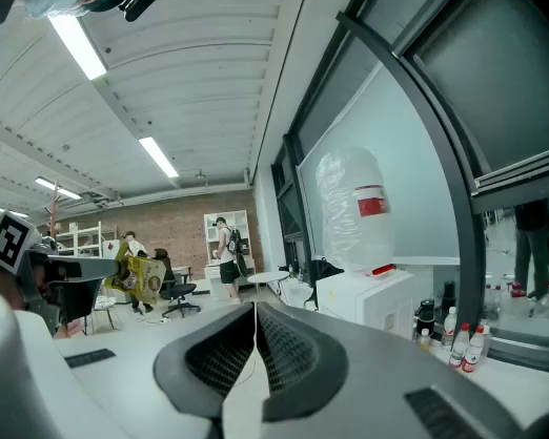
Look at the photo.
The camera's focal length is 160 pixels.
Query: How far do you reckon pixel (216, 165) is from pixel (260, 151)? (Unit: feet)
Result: 4.3
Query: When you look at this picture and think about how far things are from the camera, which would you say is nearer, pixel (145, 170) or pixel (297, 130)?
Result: pixel (297, 130)
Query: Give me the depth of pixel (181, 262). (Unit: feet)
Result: 12.5
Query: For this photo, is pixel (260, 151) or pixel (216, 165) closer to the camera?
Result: pixel (260, 151)
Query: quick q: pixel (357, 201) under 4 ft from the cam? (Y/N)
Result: Y
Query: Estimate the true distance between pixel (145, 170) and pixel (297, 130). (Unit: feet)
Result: 11.2
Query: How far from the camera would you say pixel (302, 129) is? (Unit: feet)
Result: 7.2
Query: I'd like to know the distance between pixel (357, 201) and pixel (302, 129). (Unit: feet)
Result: 6.8
